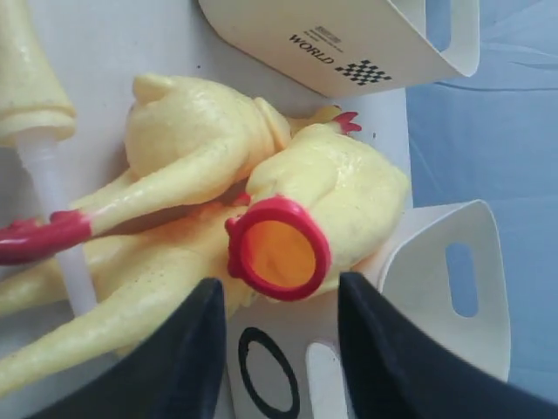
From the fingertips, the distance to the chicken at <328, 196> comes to 3.8 in.
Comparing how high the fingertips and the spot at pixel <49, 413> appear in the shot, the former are higher.
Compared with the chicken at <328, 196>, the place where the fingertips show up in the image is lower.
